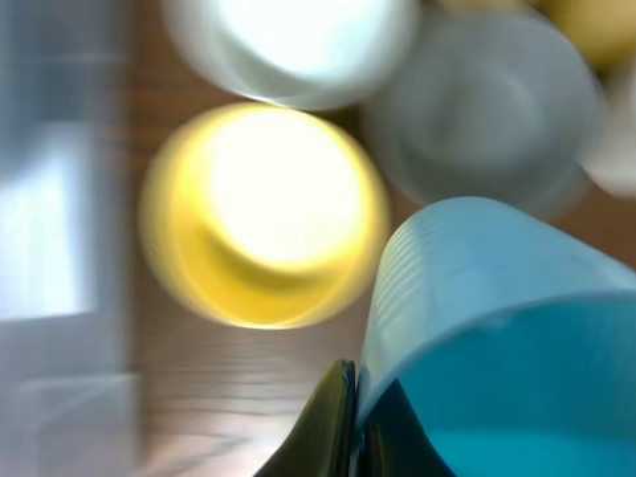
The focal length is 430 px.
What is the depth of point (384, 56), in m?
0.264
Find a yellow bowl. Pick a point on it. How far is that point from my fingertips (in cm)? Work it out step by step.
Where the fingertips would meet: at (354, 394), depth: about 9.5 cm
Yellow bowl: at (266, 207), depth: about 27.3 cm
Ahead = object depth - fingertip depth = 27.3 - 9.5 = 17.8 cm
Right of the fingertips: about -5.6 cm
Down from the fingertips: about -5.3 cm
Straight-line distance = sqrt(ahead^2 + right^2 + down^2) = sqrt(17.8^2 + (-5.6)^2 + (-5.3)^2) = 19.4 cm
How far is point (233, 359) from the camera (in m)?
0.274
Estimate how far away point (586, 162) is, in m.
0.249
